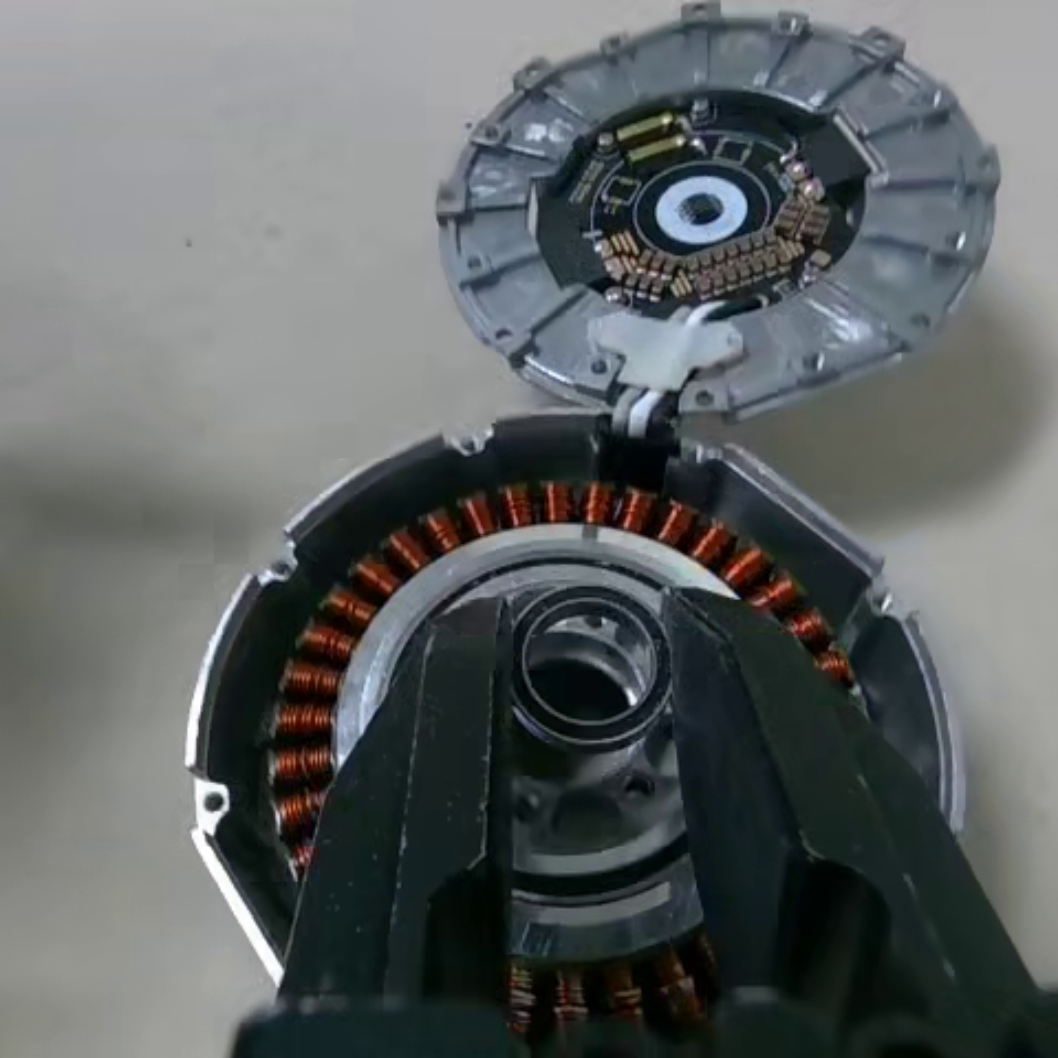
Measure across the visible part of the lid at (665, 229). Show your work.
Real span ≈ 9.0 cm
Edges: (460, 305), (967, 119)
Span in pixels = √((967 - 460)² + (305 - 119)²) = 540 px
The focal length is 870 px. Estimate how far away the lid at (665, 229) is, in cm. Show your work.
Depth = focal length · real span / span in pixels = 870 · 9.0 / 540 = 14.5 cm
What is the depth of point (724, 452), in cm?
12.6
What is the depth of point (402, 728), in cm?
7.4
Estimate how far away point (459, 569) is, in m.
0.112
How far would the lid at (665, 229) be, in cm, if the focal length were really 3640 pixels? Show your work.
Depth = focal length · real span / span in pixels = 3640 · 9.0 / 540 = 60.7 cm
